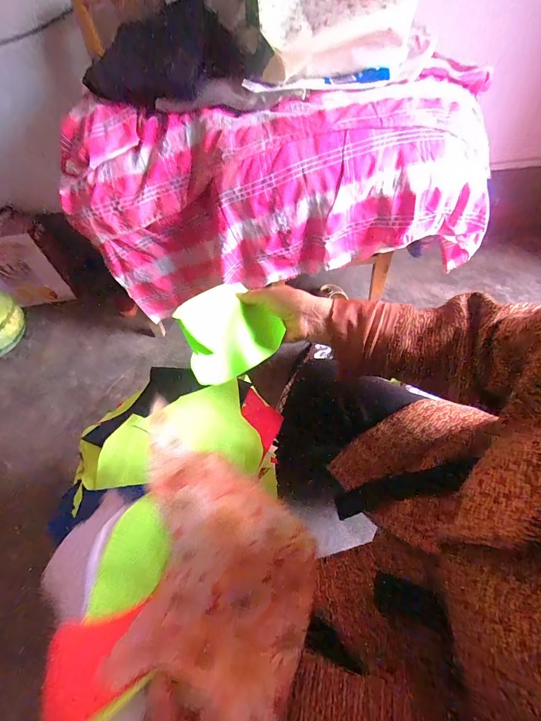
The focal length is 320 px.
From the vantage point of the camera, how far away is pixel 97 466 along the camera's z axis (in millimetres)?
413

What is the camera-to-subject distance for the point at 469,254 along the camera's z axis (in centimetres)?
87.6

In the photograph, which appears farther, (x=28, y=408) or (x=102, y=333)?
(x=102, y=333)

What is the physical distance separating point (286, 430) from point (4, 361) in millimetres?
1189

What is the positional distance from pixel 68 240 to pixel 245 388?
1.147m

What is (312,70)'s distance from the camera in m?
0.721

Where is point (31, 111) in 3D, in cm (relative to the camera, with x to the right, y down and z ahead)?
(-70.2, -73.1, 95.0)

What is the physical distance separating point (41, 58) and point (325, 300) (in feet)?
3.700

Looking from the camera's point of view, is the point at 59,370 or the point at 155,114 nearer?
the point at 155,114

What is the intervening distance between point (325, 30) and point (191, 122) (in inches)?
12.96

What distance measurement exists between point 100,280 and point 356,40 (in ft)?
3.779

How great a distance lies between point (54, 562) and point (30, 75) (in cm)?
125.1

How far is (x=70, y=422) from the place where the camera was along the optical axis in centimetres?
101.5

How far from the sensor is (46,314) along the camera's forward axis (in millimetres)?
1302

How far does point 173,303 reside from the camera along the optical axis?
3.390ft

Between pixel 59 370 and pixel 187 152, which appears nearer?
pixel 187 152

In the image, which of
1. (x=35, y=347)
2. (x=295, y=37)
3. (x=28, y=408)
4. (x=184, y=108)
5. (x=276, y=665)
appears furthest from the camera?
(x=35, y=347)

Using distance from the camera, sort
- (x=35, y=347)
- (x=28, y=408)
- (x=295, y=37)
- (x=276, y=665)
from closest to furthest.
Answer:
(x=276, y=665)
(x=295, y=37)
(x=28, y=408)
(x=35, y=347)

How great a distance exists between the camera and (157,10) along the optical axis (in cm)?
82.7

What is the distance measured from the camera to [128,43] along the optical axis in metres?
0.883

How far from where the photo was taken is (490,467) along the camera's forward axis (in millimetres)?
263

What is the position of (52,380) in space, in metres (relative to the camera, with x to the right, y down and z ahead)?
(-0.754, 0.071, 1.120)

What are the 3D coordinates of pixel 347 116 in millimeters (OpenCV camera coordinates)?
(162, -514, 681)
